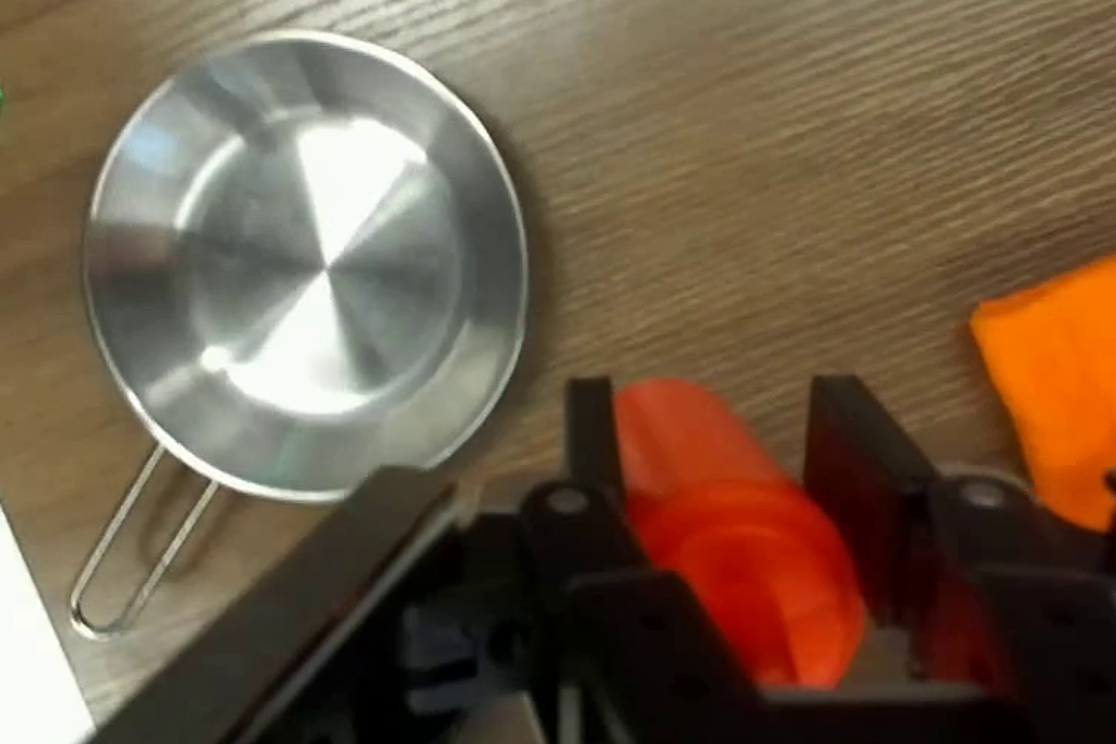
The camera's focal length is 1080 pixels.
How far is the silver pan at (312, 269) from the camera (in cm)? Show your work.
Real size ~ 13.4 cm
Opposite edges: (92, 330), (520, 347)
Apparent size = sqrt((520 - 92)**2 + (347 - 330)**2) = 428 px
Distance from the camera = focal length * real size / apparent size = 1080 * 13.4 / 428 = 33.8 cm
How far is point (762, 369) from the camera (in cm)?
32.7
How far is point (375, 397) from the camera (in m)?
0.344
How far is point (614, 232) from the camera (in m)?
0.328
